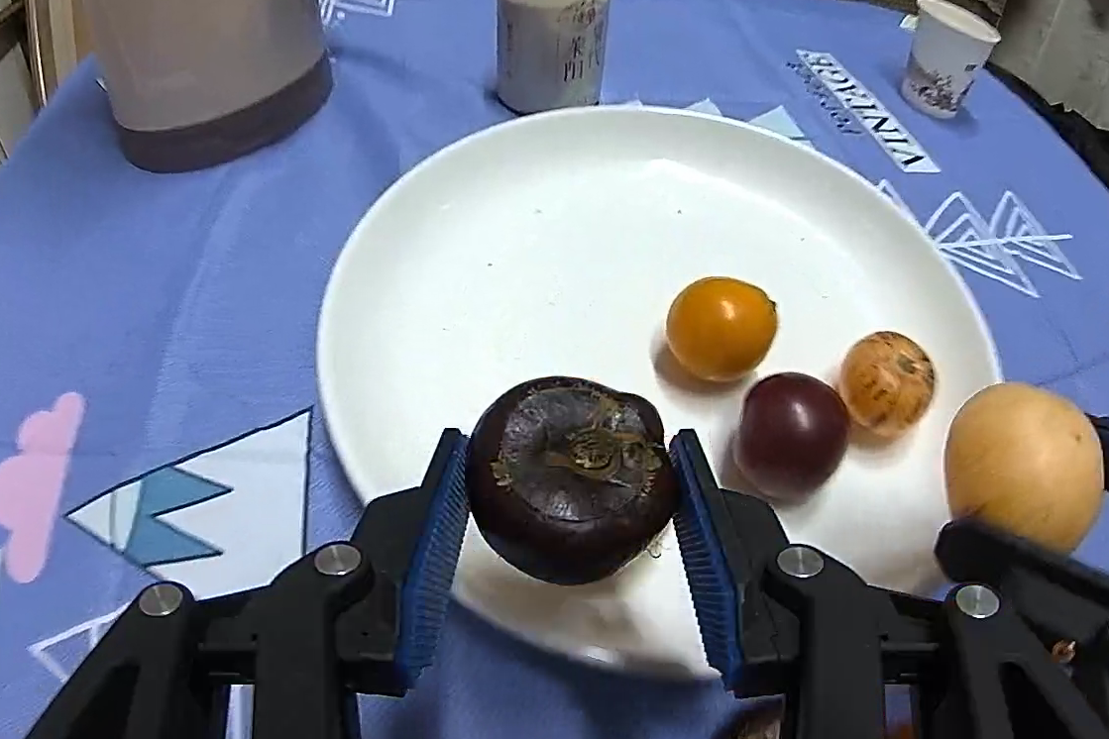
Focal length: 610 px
For a grab at the centre of this view, which way should the robot correct to get the paper cup, right or left?
right

Which half of the photo, left or right, would you crop off to get rid of the paper cup?
right

Which direction, right or left, would a camera pan that heads away from the tan round fruit at pixel x=890, y=378?
left

The tan round fruit at pixel x=890, y=378 gets reached by a sideways scan starting at the image centre if the scan goes which way, right or left?
right

Rebuilding this photo as paper cutout layers, should the paper cup be placed in front of the dark wrinkled fruit at pixel x=570, y=473?
no

Discarding the one that sits higher in the picture, which of the paper cup or the tan round fruit at pixel x=890, y=378 is kept?
the tan round fruit

